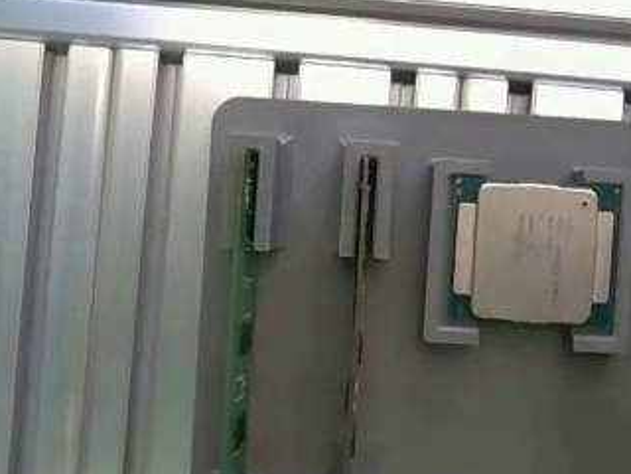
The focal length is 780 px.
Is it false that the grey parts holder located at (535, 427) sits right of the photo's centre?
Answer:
no
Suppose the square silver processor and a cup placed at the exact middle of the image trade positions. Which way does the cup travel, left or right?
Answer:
right
